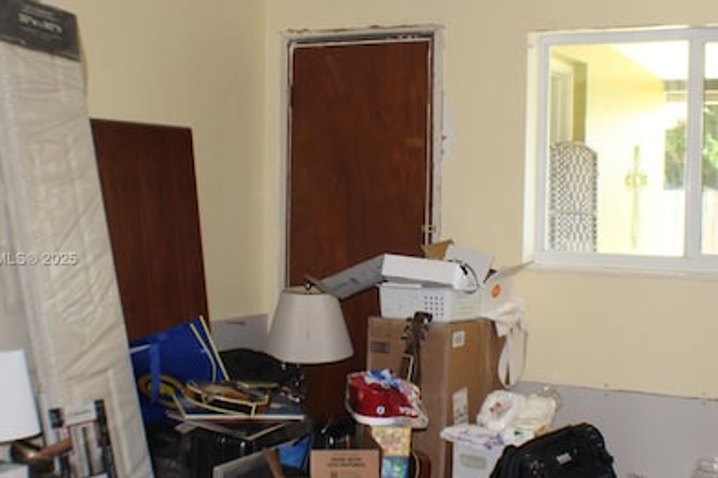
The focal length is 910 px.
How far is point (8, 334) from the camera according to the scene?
10.4 ft

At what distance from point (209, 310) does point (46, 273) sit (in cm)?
113

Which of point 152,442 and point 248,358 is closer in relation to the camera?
point 152,442

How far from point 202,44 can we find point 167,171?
0.61 meters

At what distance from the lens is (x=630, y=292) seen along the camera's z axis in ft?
12.1

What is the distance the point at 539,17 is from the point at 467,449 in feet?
6.02

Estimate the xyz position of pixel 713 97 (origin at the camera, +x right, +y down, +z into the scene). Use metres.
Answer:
(1.47, -0.58, 3.67)

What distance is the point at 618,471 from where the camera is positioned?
369 centimetres

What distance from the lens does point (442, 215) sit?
4041mm

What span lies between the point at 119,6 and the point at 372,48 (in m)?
1.10

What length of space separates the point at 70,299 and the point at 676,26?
2.56 meters

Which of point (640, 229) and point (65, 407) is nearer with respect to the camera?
point (65, 407)

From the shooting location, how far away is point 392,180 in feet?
13.5

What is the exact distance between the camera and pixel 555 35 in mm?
3909

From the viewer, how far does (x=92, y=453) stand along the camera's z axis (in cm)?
310

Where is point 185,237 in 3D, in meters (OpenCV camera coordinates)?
(-0.74, -0.01, 3.98)

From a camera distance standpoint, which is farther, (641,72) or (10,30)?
(641,72)

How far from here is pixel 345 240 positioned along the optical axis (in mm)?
4225

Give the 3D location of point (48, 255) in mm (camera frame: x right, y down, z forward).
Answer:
(-1030, 56, 3115)

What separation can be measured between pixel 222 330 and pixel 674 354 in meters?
2.01

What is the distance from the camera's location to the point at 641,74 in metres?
3.81
